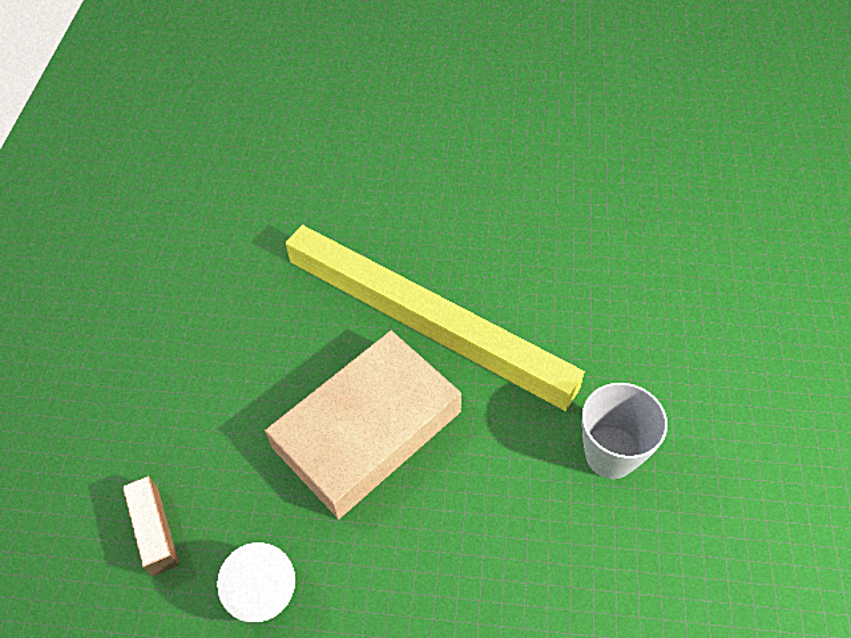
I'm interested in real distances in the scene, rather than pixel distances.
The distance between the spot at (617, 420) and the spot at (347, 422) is 6.7 inches.
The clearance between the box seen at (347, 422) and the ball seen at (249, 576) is 1.5 inches.
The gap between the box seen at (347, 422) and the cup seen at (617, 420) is 3.1 inches.
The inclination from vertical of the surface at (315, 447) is 90°.
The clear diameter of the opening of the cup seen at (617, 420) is 1.8 inches.
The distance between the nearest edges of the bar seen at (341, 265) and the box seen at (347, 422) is 0.9 inches.
